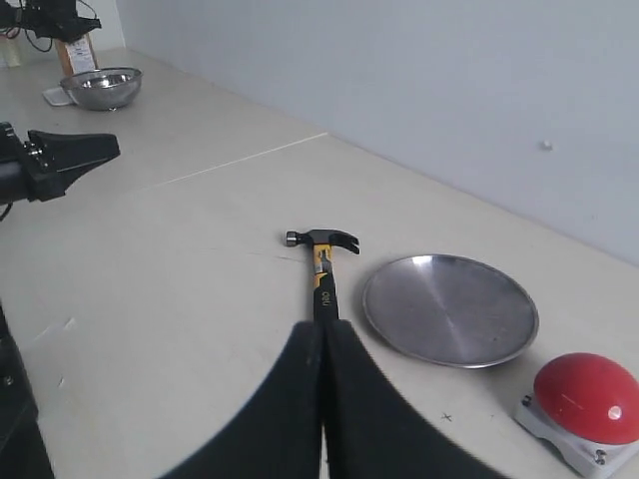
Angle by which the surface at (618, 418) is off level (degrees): 40°
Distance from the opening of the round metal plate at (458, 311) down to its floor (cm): 1.6 cm
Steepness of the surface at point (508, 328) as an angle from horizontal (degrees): 19°
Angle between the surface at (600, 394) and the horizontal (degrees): 29°
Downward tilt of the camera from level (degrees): 33°
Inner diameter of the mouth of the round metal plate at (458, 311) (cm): 18.0 cm
